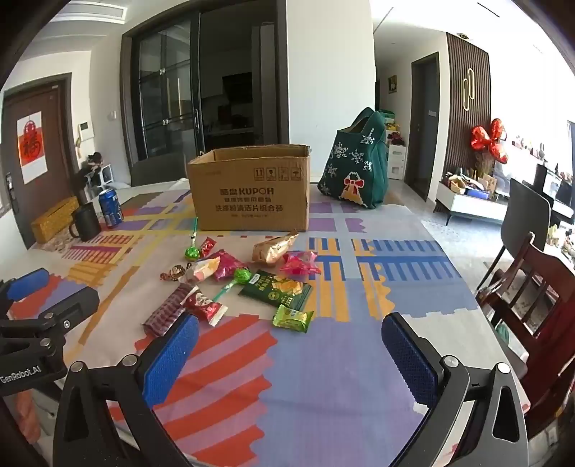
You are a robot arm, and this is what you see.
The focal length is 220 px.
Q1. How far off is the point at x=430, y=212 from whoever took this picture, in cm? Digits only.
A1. 229.5

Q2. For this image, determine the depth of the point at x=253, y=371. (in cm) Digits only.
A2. 20.5

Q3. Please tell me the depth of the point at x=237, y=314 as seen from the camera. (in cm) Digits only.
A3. 27.2

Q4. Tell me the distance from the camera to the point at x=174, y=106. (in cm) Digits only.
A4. 143.1

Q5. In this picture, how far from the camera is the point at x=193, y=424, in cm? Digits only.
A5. 14.6

